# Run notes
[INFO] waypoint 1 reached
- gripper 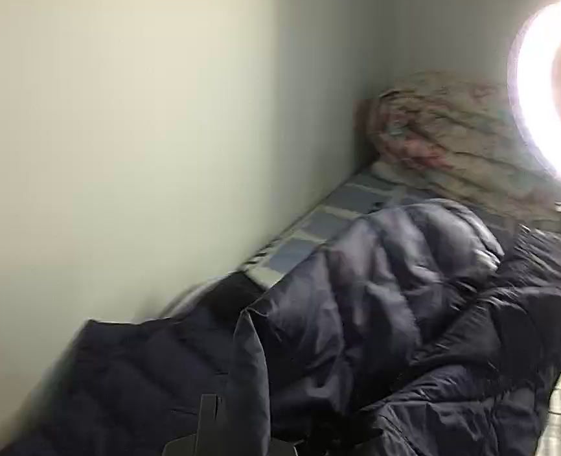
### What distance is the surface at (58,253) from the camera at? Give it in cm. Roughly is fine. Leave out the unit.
28

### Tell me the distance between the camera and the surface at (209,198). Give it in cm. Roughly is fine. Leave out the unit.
45

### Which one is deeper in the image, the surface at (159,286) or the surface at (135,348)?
surface at (159,286)

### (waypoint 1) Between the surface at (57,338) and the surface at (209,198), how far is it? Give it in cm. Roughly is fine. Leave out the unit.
23

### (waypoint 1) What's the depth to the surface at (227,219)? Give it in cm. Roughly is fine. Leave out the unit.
49

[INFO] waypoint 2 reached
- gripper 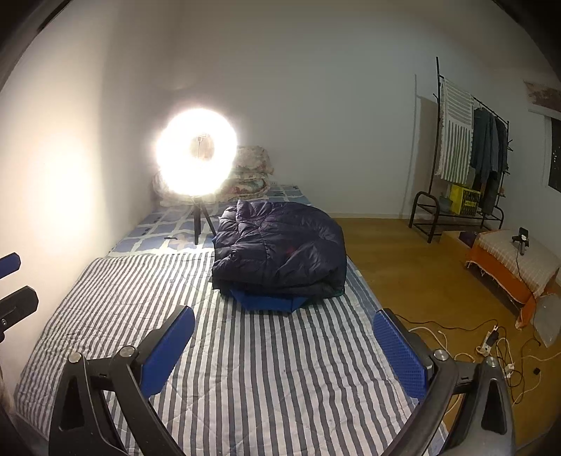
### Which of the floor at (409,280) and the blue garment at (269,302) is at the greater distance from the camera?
floor

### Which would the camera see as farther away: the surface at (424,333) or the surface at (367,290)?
surface at (424,333)

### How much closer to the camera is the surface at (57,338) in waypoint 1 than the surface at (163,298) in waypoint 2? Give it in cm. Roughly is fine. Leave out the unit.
23

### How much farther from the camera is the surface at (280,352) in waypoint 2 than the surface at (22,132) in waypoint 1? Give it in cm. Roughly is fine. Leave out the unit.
16

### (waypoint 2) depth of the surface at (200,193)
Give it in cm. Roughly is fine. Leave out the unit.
73

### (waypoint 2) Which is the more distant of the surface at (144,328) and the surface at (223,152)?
surface at (223,152)

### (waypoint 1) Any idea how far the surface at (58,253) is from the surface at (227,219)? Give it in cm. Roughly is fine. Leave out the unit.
24

